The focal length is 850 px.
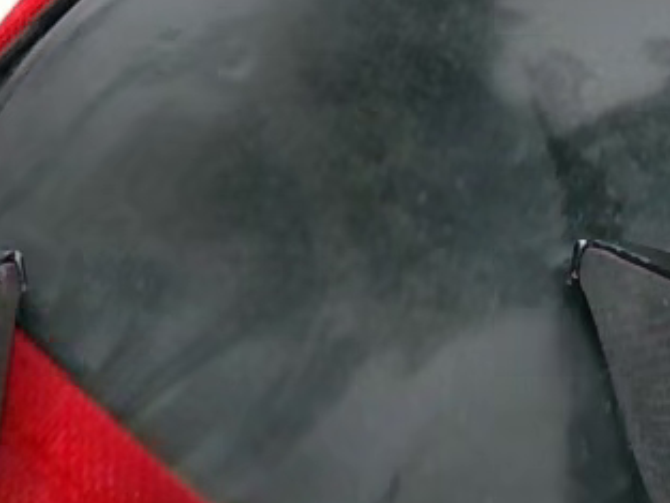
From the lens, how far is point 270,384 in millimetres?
97

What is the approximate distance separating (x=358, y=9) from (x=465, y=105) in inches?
1.05

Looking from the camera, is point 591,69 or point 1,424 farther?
point 591,69

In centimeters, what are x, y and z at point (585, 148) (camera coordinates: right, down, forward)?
(3.1, -1.3, 11.3)

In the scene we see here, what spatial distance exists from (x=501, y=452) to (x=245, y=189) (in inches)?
1.73

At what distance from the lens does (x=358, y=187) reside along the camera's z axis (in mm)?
110

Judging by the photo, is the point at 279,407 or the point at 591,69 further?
the point at 591,69

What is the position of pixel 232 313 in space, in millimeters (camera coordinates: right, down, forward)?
(-12, 7, 101)

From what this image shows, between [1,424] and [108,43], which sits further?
[108,43]

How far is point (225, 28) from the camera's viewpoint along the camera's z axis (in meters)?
0.128

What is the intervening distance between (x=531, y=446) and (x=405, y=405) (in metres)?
0.014

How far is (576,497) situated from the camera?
0.308 ft

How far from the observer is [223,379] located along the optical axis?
97mm

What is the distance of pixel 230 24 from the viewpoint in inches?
5.03

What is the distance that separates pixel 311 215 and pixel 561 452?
1.56 inches

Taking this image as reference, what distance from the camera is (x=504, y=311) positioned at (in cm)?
10.4

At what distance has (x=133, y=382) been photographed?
9.6 cm

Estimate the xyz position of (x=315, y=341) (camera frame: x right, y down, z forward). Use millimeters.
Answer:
(-2, 10, 100)

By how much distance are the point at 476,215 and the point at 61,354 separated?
0.054 meters

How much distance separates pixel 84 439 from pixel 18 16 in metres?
0.071

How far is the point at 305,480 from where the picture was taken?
3.62 inches
